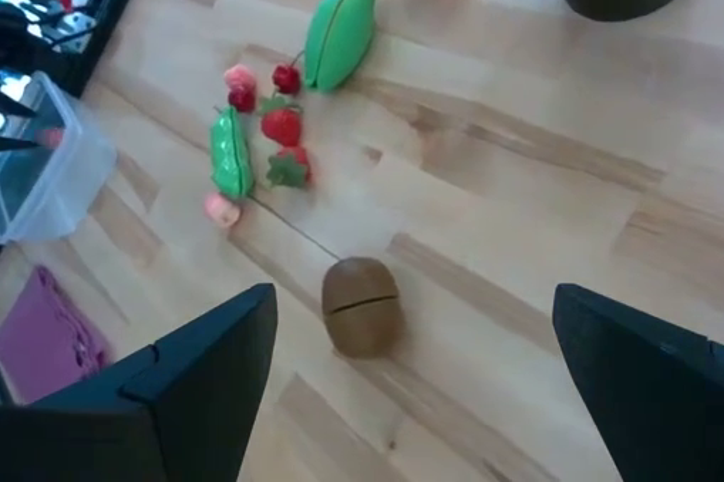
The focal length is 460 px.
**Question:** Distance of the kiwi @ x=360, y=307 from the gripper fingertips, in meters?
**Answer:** The gap is 0.174m.

